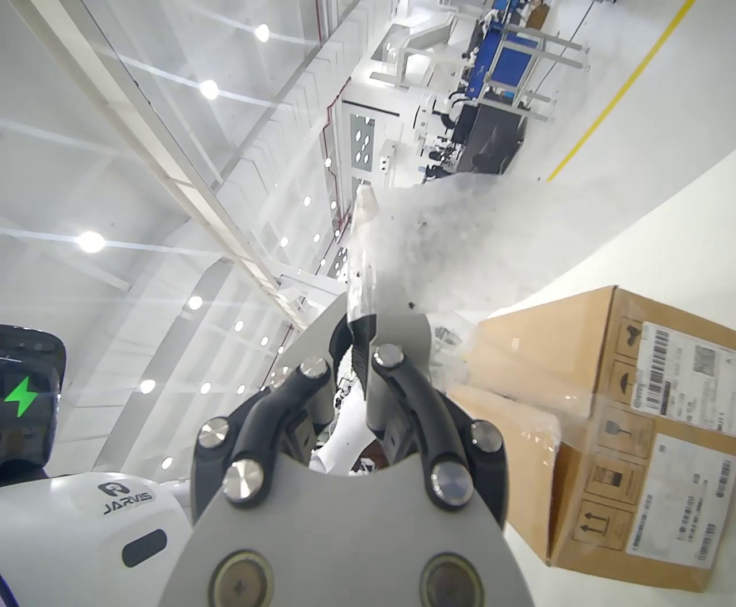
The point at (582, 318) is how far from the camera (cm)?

25.8 cm.

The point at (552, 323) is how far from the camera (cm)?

30.2 cm.

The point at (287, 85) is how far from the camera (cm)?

422.0 cm.

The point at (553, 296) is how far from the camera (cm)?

58.2 cm.

